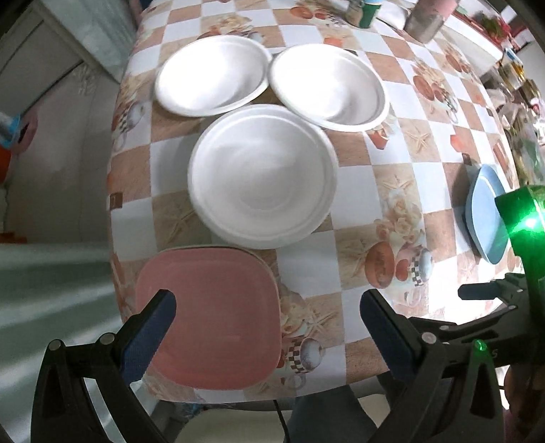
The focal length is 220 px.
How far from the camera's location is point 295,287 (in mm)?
224

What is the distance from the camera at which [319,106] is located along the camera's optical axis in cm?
24.1

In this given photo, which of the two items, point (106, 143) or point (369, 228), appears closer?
point (369, 228)

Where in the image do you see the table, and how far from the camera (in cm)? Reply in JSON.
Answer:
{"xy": [390, 171], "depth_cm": 23.7}

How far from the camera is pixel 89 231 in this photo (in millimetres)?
783

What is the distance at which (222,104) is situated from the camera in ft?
0.776

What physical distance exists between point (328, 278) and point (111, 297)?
2.628ft

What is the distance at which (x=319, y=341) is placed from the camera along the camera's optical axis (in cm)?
21.9

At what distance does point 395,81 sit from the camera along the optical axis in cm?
25.1

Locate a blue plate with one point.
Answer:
(487, 217)

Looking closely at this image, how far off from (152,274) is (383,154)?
293mm

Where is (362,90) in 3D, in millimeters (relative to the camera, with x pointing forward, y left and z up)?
(223, -113, 165)

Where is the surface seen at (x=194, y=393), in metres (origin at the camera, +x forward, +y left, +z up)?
(0.205, 0.100, -0.221)

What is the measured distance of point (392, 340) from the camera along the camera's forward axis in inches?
2.68

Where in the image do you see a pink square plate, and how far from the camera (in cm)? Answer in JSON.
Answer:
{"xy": [215, 317], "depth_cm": 19.8}

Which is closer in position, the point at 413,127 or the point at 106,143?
the point at 413,127

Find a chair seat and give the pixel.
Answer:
(236, 428)

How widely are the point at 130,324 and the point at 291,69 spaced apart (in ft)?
0.928

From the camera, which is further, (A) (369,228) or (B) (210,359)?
(A) (369,228)

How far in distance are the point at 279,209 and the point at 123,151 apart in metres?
0.211

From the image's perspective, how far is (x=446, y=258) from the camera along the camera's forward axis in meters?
0.230
